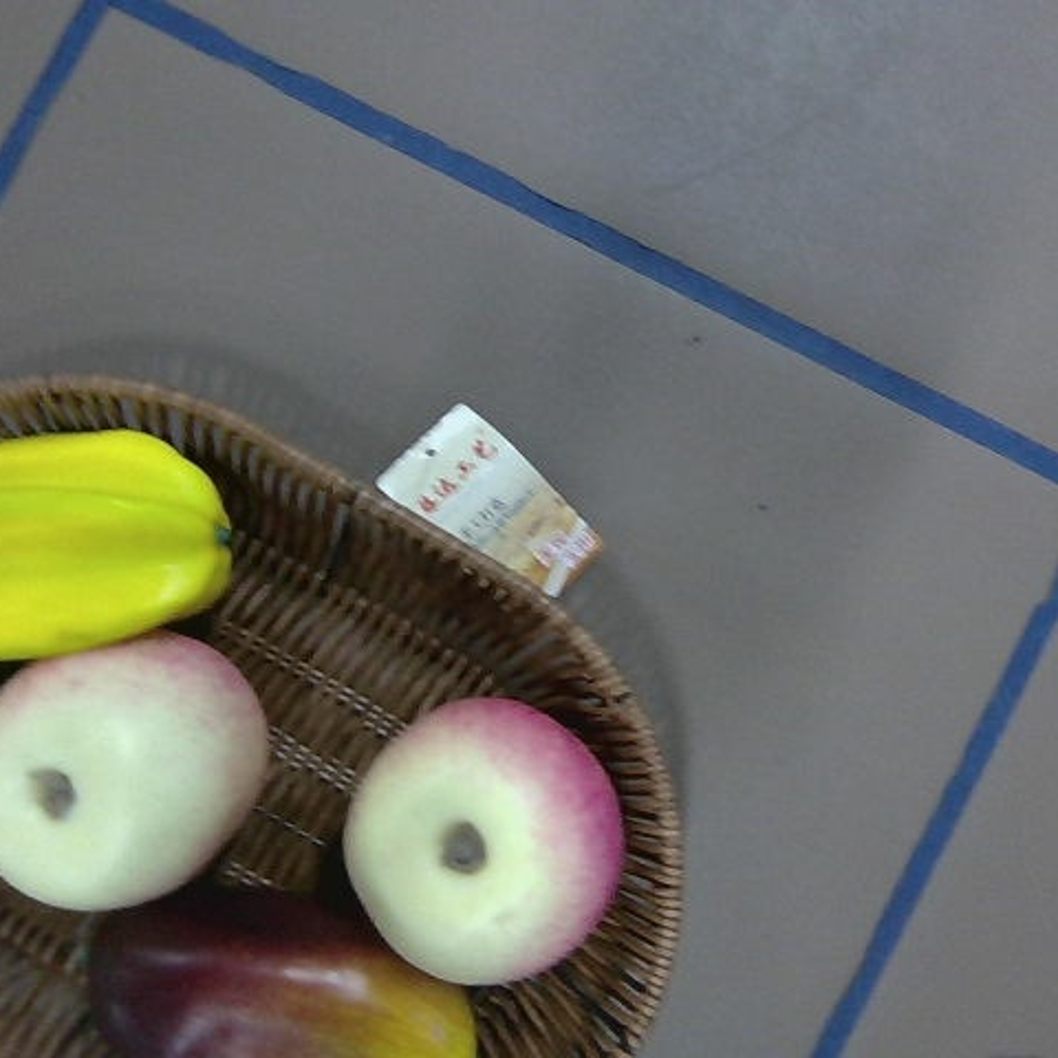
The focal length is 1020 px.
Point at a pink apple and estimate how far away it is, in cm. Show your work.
Position in the image: (486, 832)
Endpoints: (371, 918), (600, 765)
Size in pixels = √((600 − 371)² + (918 − 765)²) = 275 px
True size ≈ 7.6 cm
Depth = focal length × true size ÷ size in pixels = 1020 × 7.6 ÷ 275 = 28.2 cm
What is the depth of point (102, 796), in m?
0.27
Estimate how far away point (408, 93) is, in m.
0.35
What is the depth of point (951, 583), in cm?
36.0
